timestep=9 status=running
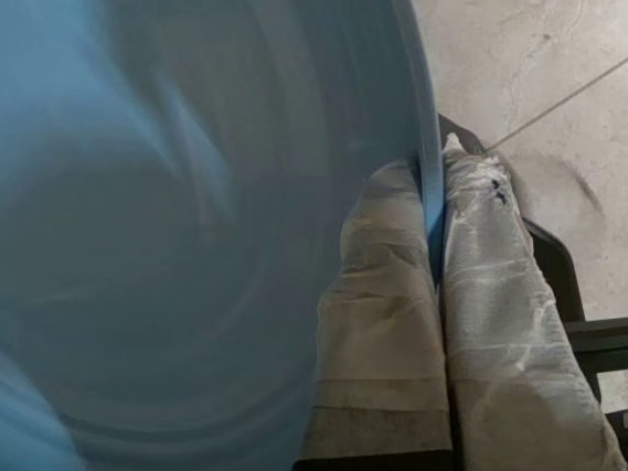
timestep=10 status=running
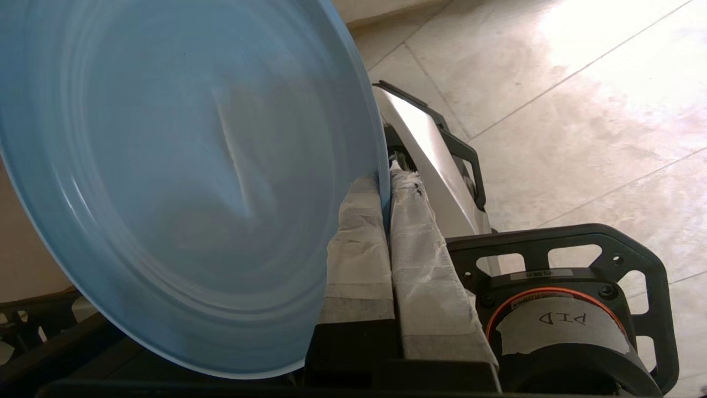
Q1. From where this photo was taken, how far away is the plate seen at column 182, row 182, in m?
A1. 0.191 metres

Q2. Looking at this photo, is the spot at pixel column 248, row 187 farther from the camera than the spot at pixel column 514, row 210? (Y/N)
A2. N

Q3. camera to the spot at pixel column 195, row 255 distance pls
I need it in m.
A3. 0.197 metres

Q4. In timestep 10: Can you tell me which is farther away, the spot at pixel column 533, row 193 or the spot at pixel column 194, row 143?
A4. the spot at pixel column 533, row 193

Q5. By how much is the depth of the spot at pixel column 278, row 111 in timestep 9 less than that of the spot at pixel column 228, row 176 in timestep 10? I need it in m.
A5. 0.031 metres

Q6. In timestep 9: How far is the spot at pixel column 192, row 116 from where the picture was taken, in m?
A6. 0.167 metres

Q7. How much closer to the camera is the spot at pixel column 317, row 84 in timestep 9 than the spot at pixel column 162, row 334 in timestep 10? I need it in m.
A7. 0.039 metres

